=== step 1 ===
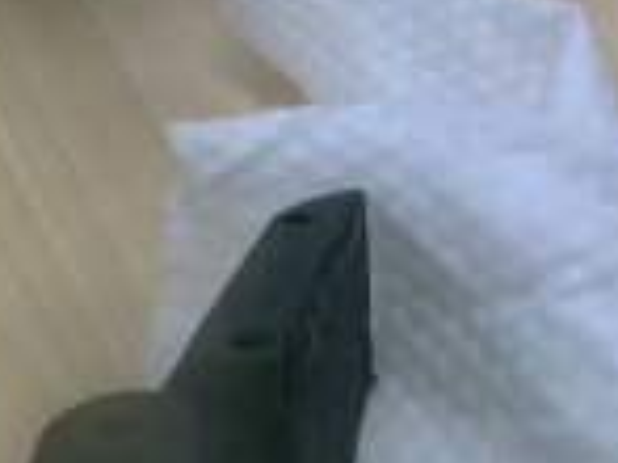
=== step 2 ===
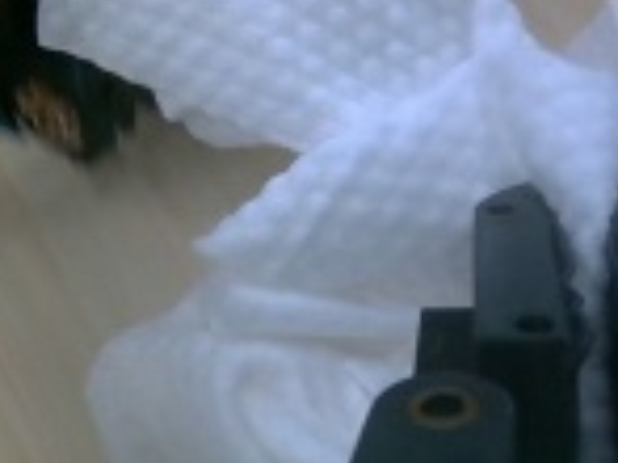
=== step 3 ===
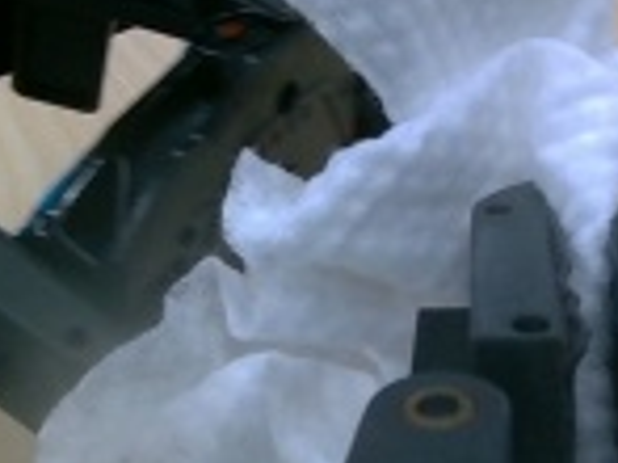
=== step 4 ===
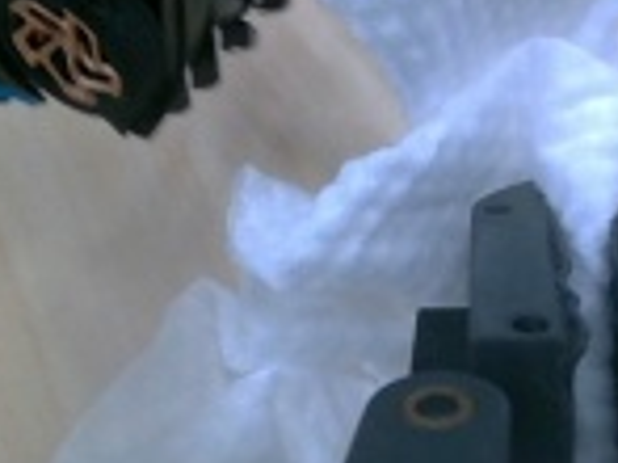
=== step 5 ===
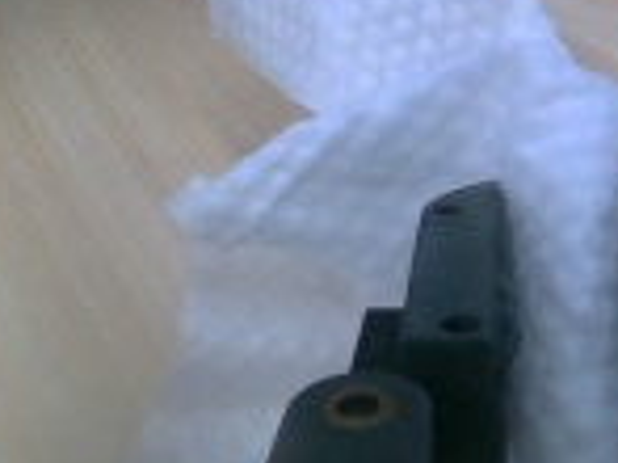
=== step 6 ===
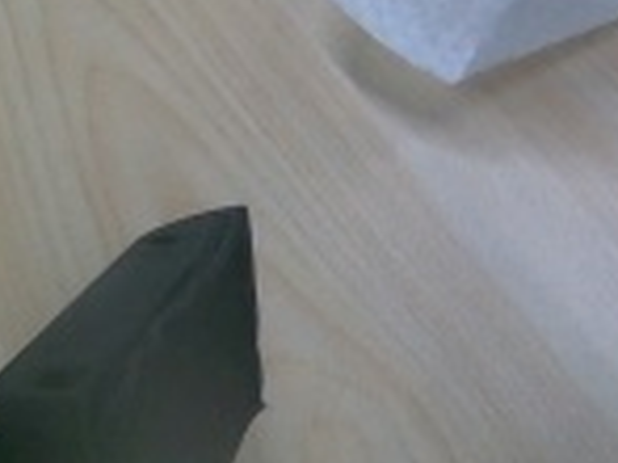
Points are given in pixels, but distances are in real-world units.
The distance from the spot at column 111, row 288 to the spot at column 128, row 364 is 1.3 cm.
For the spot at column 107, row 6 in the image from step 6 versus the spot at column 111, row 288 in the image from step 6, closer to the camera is the spot at column 111, row 288 in the image from step 6.
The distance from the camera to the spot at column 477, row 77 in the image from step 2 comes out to 11.1 cm.
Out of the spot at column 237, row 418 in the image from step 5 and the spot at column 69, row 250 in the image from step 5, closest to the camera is the spot at column 237, row 418 in the image from step 5.
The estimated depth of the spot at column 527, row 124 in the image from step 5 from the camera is 10.3 cm.
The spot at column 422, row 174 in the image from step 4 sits 9.7 cm from the camera.
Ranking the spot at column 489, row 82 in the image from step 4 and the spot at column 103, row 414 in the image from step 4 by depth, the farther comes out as the spot at column 103, row 414 in the image from step 4.
